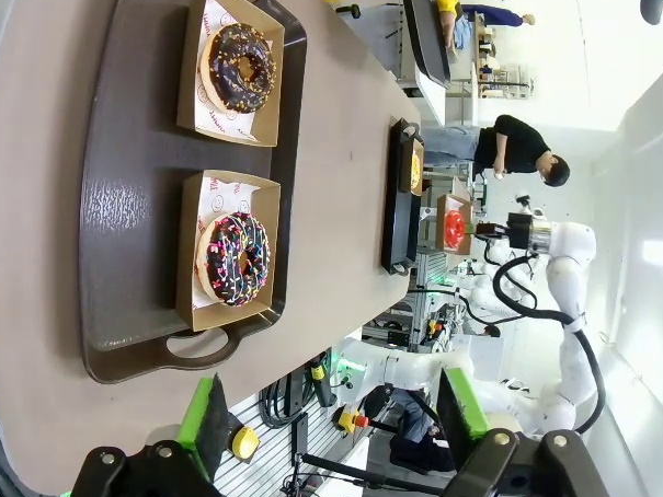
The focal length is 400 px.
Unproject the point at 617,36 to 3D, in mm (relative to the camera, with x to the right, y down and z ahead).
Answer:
(3448, -2583, 3392)

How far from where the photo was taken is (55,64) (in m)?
0.212

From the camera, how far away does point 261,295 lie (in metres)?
0.440

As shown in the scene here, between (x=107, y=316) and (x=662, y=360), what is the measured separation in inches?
140.34

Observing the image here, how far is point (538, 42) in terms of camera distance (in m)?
4.050

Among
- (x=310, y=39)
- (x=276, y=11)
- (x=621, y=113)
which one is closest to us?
(x=276, y=11)

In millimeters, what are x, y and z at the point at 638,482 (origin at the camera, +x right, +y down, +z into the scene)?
(2433, 1855, 2041)

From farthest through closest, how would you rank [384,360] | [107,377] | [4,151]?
[384,360], [107,377], [4,151]

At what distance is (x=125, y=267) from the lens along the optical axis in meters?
0.298

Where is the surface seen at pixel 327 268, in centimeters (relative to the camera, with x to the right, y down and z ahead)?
(-0.7, 3.4, 66.9)

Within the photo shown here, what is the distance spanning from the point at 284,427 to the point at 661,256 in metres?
3.429

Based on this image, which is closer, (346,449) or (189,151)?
(189,151)

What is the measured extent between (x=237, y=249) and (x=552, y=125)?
4911 mm

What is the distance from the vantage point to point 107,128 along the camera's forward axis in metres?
0.266

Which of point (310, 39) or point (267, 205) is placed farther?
point (310, 39)

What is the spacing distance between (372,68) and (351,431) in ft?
3.595

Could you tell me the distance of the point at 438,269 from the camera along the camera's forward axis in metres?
2.981

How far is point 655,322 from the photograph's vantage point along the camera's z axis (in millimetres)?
2531

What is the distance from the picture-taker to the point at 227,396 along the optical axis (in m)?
0.443

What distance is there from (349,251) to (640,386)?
3411 millimetres

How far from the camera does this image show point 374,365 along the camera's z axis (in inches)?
44.43

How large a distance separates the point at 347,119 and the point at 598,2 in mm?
5148

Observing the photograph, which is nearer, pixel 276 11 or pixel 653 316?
pixel 276 11
